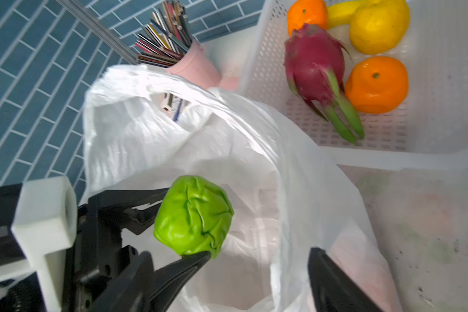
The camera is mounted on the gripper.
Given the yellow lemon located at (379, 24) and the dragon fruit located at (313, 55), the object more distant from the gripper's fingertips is the yellow lemon.
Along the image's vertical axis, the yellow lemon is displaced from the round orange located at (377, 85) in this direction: up.
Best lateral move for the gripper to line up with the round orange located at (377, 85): right.
